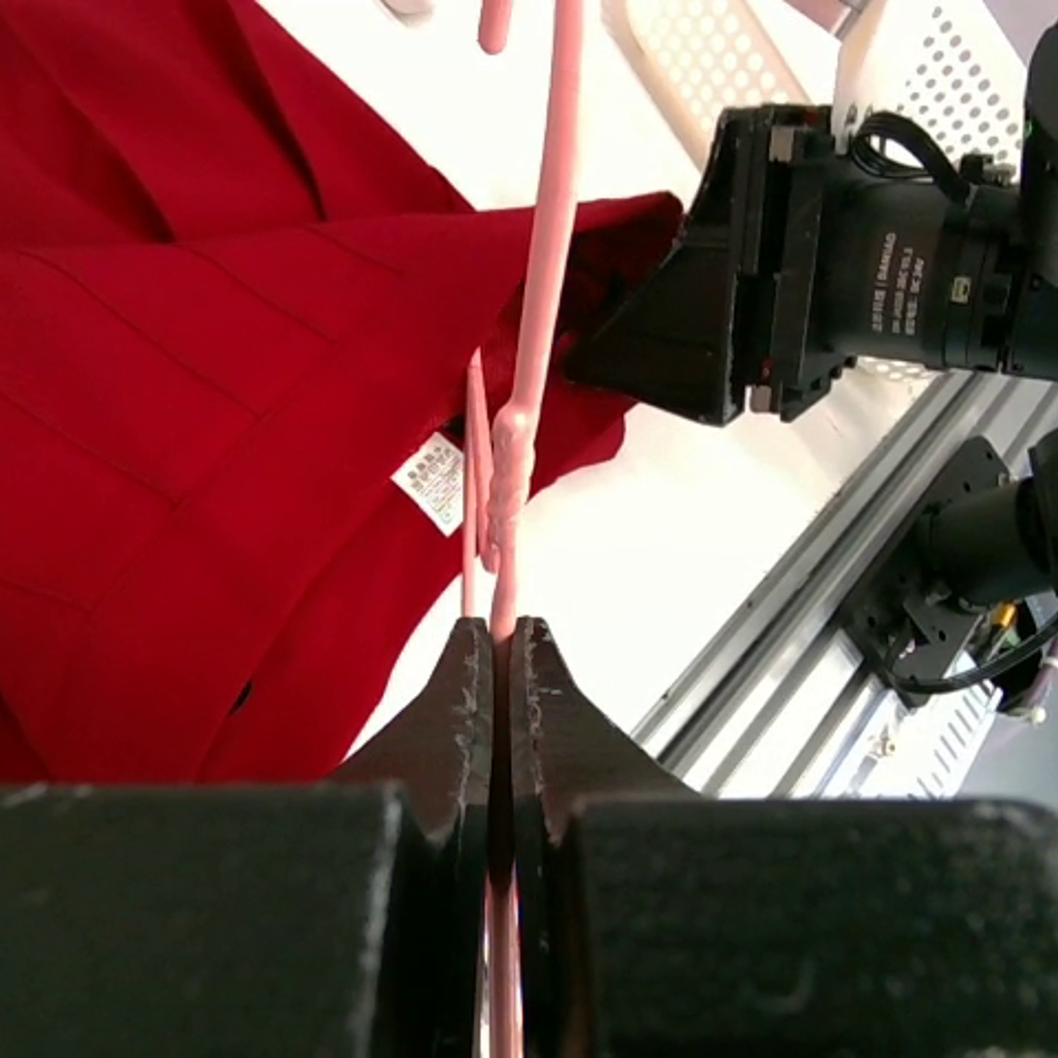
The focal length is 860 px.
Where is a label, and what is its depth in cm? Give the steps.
Location: (430, 474)
Edge pixels: (419, 507), (464, 461)
Span in pixels = sqrt((464 - 419)^2 + (507 - 461)^2) = 64 px
Actual span ≈ 2.5 cm
Distance from the camera = focal length * actual span / span in pixels = 860 * 2.5 / 64 = 33.6 cm
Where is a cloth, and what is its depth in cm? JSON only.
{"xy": [146, 303], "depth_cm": 27.9}
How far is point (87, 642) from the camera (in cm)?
24.2
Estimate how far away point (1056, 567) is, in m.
0.408
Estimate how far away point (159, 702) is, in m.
0.247
